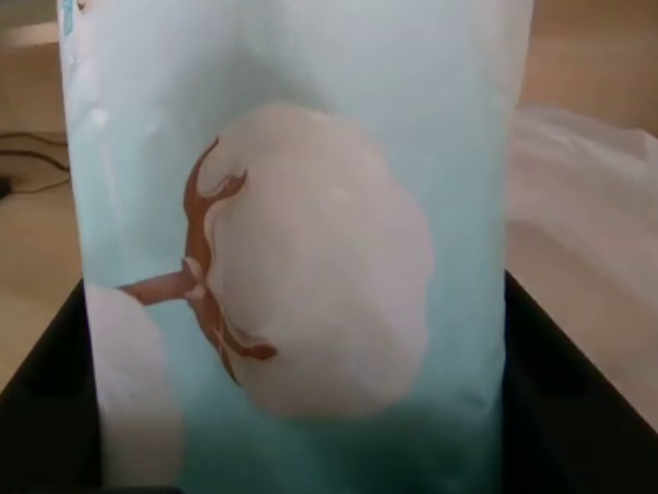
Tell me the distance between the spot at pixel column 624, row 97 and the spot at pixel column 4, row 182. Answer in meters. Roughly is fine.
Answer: Roughly 0.58 m.
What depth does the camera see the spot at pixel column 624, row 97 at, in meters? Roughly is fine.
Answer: Roughly 0.40 m.
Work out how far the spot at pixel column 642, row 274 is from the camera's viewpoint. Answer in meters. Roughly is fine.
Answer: Roughly 0.23 m.
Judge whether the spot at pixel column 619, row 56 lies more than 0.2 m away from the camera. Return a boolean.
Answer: True
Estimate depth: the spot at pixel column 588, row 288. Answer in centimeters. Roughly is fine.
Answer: Roughly 25 cm.
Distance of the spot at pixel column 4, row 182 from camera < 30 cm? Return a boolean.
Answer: False
